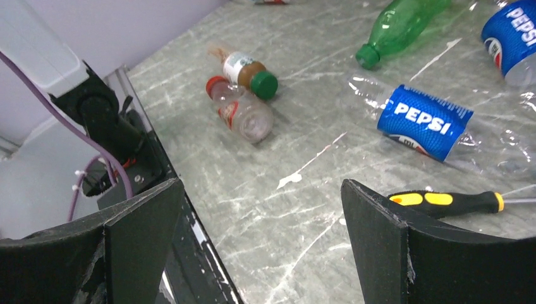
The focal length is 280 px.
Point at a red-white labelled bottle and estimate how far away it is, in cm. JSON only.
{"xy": [246, 115], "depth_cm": 34.7}
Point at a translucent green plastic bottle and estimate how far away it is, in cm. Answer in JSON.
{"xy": [404, 18], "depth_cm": 36.3}
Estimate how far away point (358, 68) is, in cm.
40.9
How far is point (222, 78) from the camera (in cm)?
44.1
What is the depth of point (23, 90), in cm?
56.7
